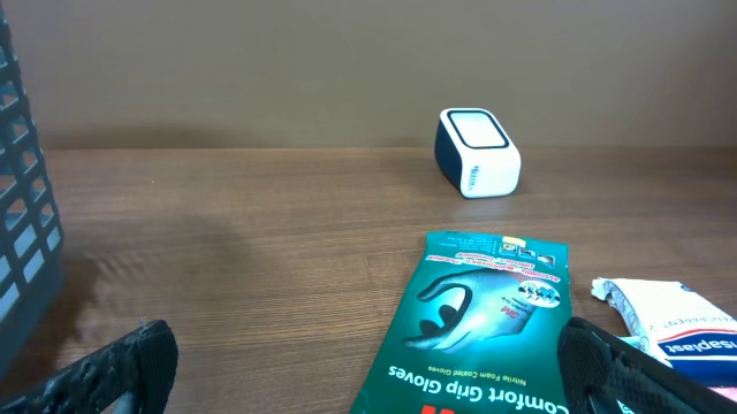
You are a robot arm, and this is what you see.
The end effector reaches the teal packet located at (466, 360) with its fingertips after moving 0.069 m to the right, 0.141 m down and 0.119 m forward.
Seen from the camera, the white barcode scanner located at (477, 154) lies at a depth of 0.486 m.
Compared with the jaws, the white barcode scanner located at (477, 154) is off to the right.
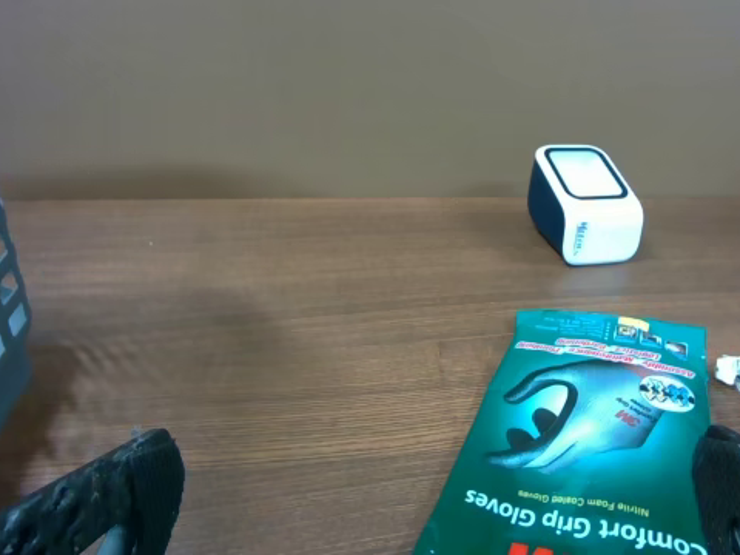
The end effector reaches the packet located at (571, 480) with its fingertips after moving 0.067 m to the right, 0.135 m down and 0.116 m forward.
Seen from the camera, the white barcode scanner located at (585, 207) lies at a depth of 0.479 m.
Compared with the jaws, the white barcode scanner located at (585, 207) is off to the right.
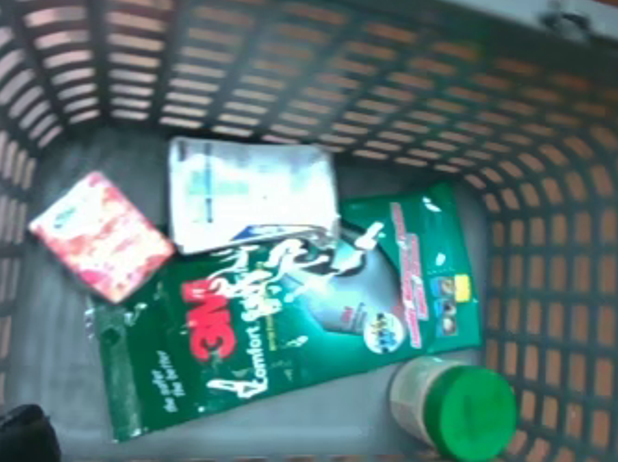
The end effector reaches the basket located at (23, 32) with its fingertips after moving 0.156 m to the left, 0.032 m up and 0.208 m forward.
Seen from the camera, the round green lid located at (468, 418) lies at a depth of 0.420 m.
Compared with the jaws, the long green packet located at (258, 320) is off to the left.
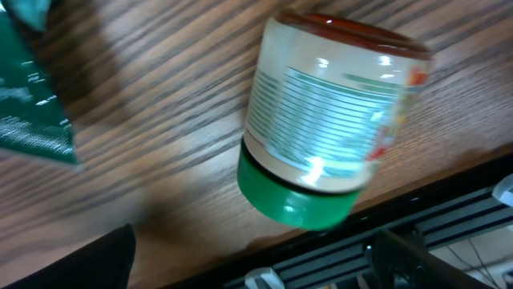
The end effector reaches the green-lidded jar located at (341, 75) with its fingertips after moving 0.030 m to the right, 0.055 m up and 0.019 m forward.
